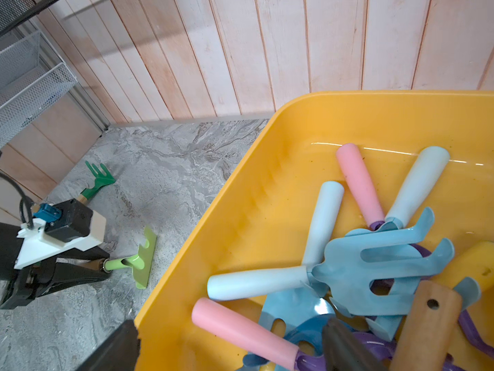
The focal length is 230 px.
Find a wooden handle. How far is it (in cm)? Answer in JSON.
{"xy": [418, 361], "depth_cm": 14.3}
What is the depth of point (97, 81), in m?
0.666
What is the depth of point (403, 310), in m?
0.170
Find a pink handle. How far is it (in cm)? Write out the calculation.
Pixel: (214, 318)
Endpoints: (193, 307), (295, 358)
Apparent size = √((295 - 193)² + (358 - 307)²) = 114 px
Real size ≈ 9.9 cm
Depth = focal length · real size / apparent size = 230 · 9.9 / 114 = 20.0 cm
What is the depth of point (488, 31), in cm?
26.8
